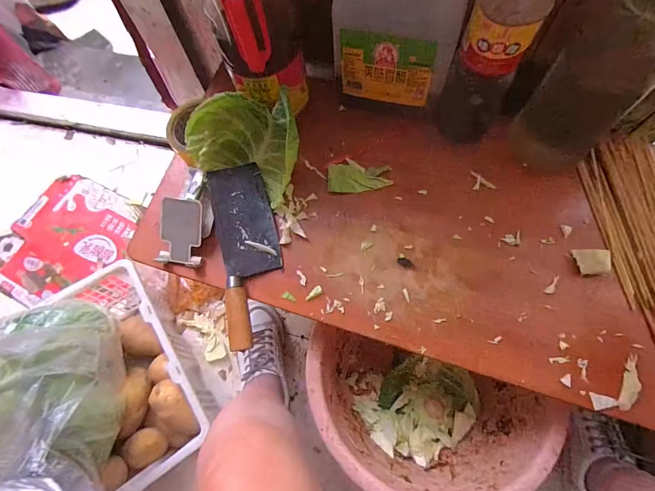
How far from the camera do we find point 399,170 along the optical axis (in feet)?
1.756

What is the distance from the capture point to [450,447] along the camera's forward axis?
627 mm

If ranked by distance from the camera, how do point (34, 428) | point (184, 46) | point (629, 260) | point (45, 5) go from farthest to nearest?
point (45, 5)
point (184, 46)
point (629, 260)
point (34, 428)

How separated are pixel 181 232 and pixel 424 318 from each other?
1.176 feet

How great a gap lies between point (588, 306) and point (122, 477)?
72.2 cm

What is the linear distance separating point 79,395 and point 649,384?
688mm

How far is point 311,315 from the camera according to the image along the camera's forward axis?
48.4 cm

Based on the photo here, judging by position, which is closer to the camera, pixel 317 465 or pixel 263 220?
pixel 263 220

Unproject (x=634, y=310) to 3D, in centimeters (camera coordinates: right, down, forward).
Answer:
(38.9, 8.2, 44.6)

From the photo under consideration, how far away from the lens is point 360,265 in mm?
499

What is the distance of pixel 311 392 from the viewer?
0.544 m

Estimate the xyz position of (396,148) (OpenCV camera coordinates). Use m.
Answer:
(0.108, -0.151, 0.549)

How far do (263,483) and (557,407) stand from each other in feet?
1.525

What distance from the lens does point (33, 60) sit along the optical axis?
3.853 ft

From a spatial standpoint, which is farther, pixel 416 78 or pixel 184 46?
pixel 184 46

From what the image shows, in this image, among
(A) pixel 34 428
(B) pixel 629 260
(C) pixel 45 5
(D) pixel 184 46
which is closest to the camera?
(A) pixel 34 428

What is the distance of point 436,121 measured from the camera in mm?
538

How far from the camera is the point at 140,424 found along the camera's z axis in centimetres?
61.4

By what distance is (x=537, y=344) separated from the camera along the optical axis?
448 mm

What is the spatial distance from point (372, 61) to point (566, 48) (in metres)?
0.251

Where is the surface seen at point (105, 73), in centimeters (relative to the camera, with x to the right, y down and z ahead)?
(-74.7, -57.8, 118.8)

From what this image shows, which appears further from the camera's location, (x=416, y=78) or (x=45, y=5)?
(x=45, y=5)

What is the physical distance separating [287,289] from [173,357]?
0.240 meters
